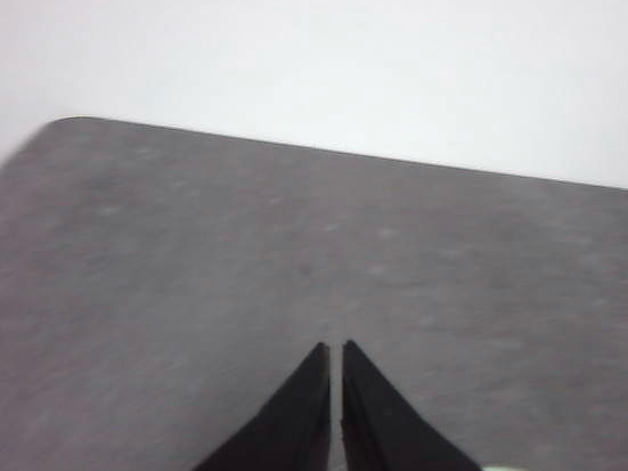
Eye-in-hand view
> So how far away from us is pixel (589, 409) in this picture?
43.0 centimeters
> Depth estimate for pixel (392, 250), please.
57.6 centimeters
> What's the straight distance from pixel (105, 97) over to pixel (584, 226)?
66.4 centimeters
> Of pixel (594, 338) and pixel (57, 61), which is a longer way from the camera?
pixel (57, 61)
> Camera distance of pixel (304, 392)?
9.6 centimeters
> What's the camera's distance to pixel (584, 226)?
68.8 centimeters
